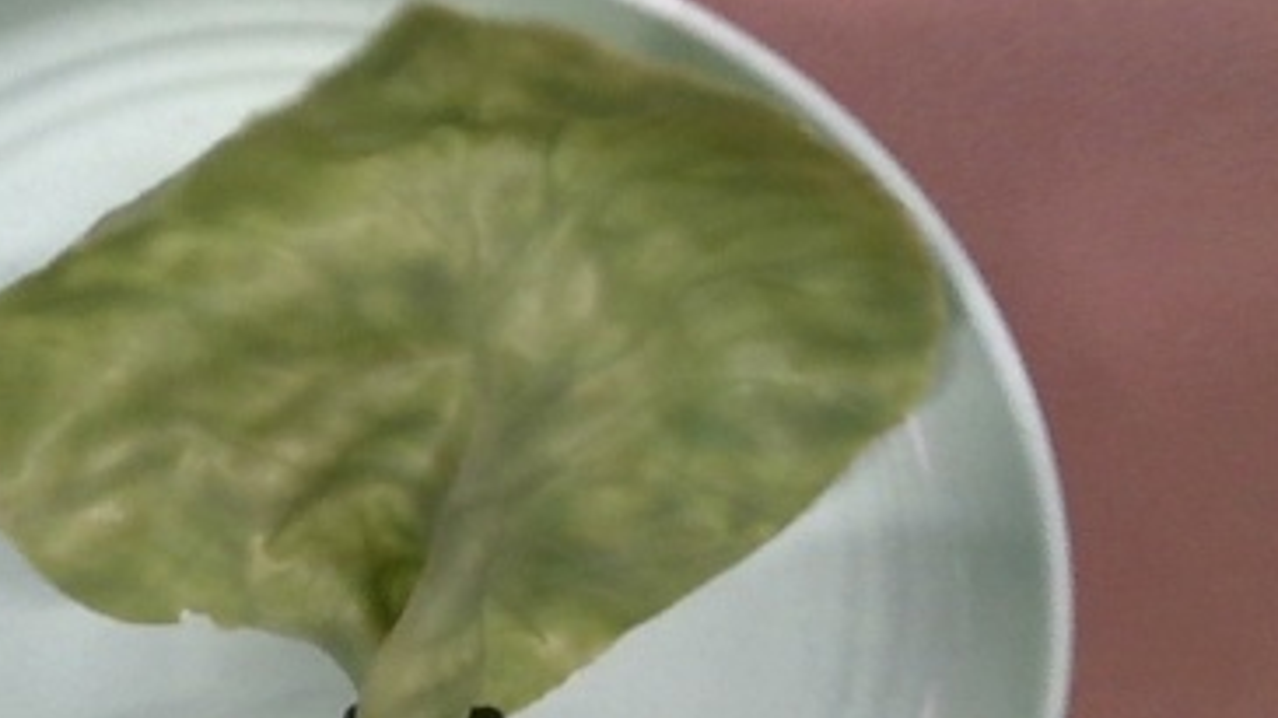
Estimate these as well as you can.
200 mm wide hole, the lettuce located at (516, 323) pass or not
yes

